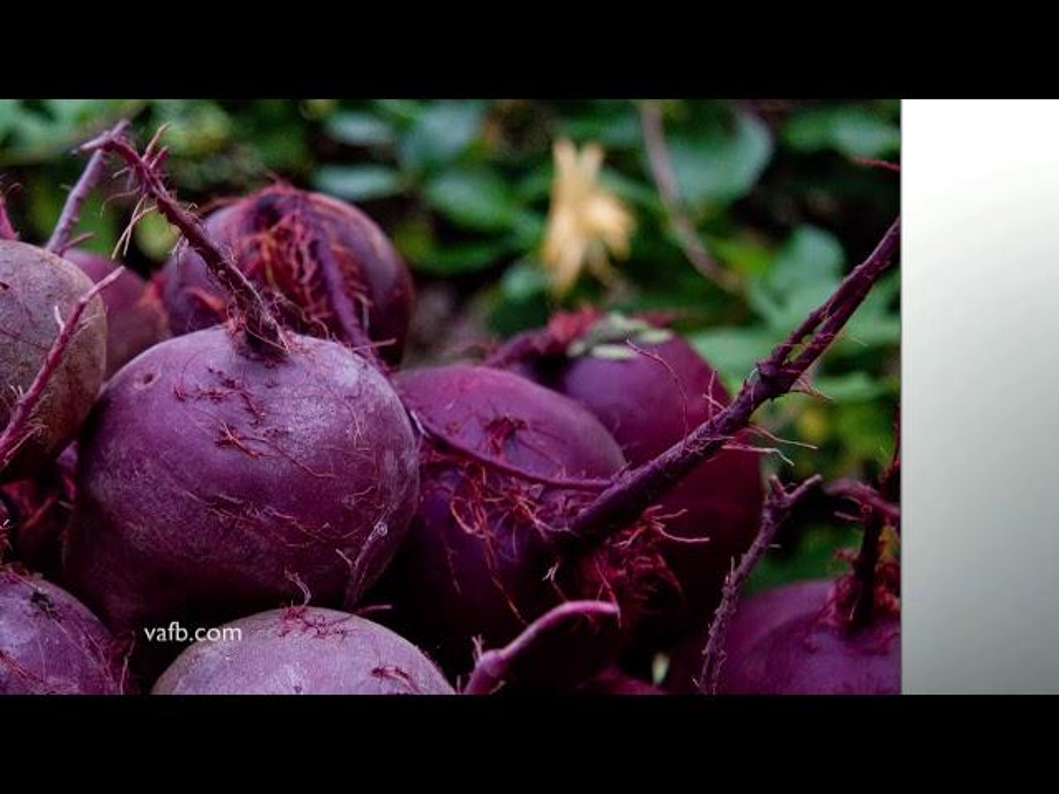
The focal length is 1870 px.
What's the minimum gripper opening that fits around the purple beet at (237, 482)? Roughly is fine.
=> 7 centimetres
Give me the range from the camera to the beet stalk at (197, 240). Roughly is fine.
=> 39 centimetres
